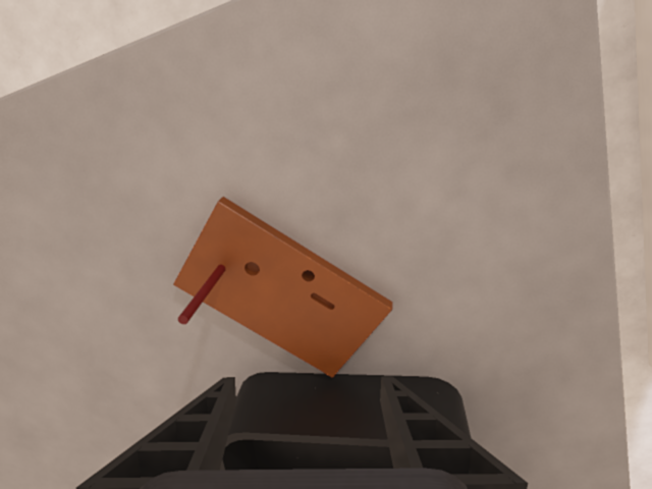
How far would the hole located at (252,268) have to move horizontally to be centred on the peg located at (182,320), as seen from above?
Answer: Approx. 0.02 m.
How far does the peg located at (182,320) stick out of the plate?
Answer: Approx. 0.06 m.
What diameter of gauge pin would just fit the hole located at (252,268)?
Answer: Approx. 0.01 m.
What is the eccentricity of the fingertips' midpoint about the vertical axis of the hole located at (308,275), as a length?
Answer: Approx. 0.02 m.
